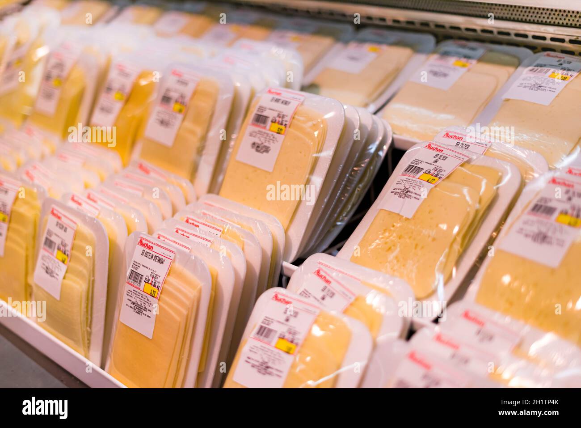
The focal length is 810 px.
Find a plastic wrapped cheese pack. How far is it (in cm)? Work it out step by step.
Location: (434, 218)
Edges: (376, 269), (497, 159)
Size in the image = √((497 − 376)² + (269 − 159)²) = 164 px
Physical size ≈ 18.4 cm
Depth = focal length × physical size / size in the image = 810 × 18.4 / 164 = 90.9 cm
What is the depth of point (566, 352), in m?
0.782
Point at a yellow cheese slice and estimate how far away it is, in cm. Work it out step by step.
Location: (418, 238)
Edges: (376, 269), (477, 195)
Size in the image = √((477 − 376)² + (269 − 195)²) = 125 px
Physical size ≈ 14.1 cm
Depth = focal length × physical size / size in the image = 810 × 14.1 / 125 = 91.4 cm
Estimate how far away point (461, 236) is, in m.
0.894
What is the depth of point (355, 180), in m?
1.063
